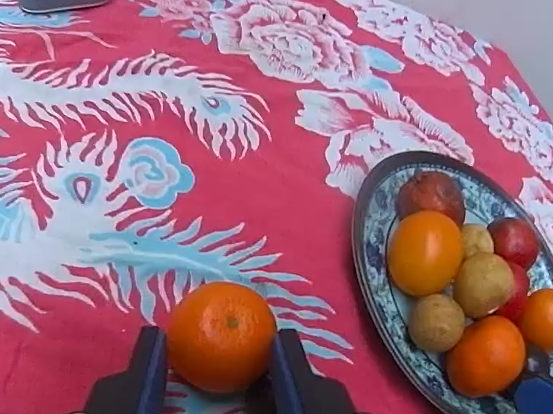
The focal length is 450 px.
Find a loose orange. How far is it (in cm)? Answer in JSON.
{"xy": [222, 337], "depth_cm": 12.2}
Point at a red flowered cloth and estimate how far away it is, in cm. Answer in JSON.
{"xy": [17, 167], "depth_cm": 16.8}
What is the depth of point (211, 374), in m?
0.124
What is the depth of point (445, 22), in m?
0.394
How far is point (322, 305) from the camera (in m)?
0.168
